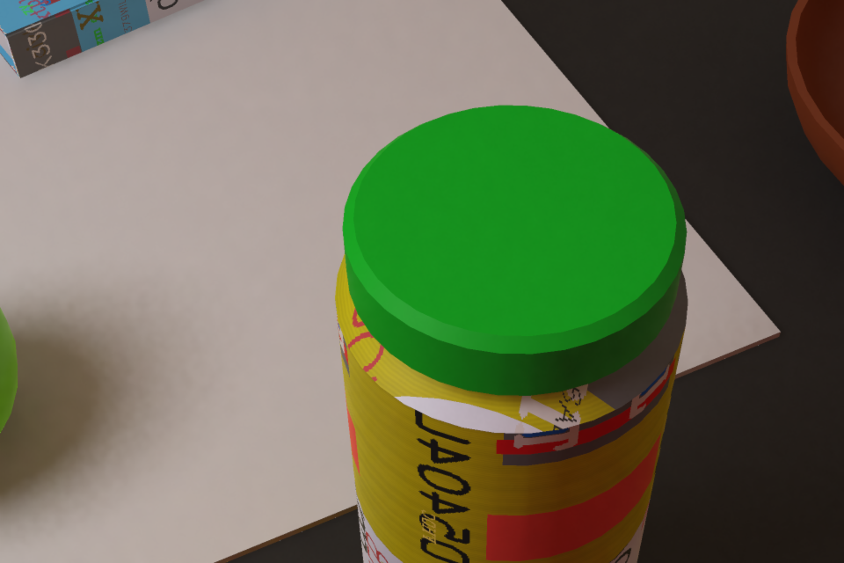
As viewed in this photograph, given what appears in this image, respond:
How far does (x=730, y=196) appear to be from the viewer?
440mm

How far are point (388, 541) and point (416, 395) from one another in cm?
5.6

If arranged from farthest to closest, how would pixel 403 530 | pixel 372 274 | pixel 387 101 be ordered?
1. pixel 387 101
2. pixel 403 530
3. pixel 372 274

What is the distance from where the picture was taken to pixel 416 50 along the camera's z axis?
0.49 metres

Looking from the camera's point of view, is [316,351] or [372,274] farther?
[316,351]

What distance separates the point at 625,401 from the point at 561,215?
33mm

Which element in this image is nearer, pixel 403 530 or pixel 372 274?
pixel 372 274

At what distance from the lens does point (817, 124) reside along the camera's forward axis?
15.65 inches

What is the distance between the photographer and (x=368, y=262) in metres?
0.21

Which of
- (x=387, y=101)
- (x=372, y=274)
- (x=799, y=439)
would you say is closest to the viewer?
(x=372, y=274)

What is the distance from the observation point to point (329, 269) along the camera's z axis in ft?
1.37

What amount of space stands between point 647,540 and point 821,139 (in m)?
0.14

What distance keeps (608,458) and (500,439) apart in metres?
0.02

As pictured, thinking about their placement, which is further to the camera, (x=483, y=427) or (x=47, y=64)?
(x=47, y=64)

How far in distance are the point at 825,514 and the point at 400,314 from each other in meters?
0.20

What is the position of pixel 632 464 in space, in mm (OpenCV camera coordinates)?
(39, 34, 239)

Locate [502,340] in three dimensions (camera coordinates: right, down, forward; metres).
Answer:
(0.013, 0.009, 0.204)

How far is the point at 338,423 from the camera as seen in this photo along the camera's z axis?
37.8cm

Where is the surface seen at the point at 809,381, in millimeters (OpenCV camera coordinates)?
(115, 30, 388)

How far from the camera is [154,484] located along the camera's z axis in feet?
1.20

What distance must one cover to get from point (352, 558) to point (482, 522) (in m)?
0.12

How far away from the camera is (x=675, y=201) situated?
0.734 ft

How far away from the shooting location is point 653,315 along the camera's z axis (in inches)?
8.38
